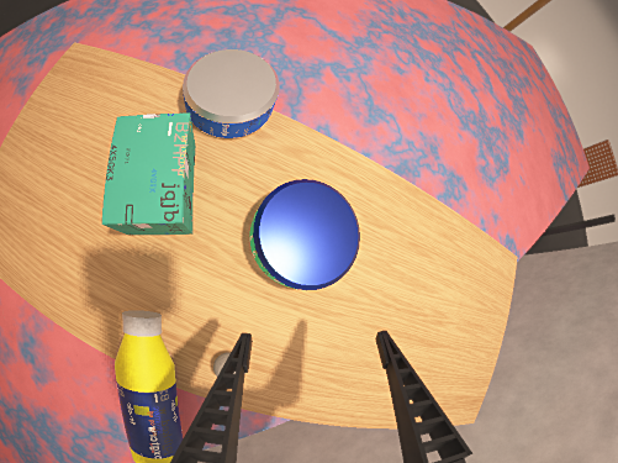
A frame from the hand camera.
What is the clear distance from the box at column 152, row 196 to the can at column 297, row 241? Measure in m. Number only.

0.05

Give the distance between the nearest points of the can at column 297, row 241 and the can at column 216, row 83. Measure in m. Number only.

0.06

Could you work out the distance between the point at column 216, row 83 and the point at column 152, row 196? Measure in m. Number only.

0.11

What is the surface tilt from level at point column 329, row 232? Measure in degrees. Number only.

0

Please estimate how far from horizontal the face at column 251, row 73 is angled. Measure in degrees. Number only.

0

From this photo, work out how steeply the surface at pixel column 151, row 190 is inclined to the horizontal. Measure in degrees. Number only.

0

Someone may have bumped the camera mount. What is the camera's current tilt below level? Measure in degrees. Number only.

70

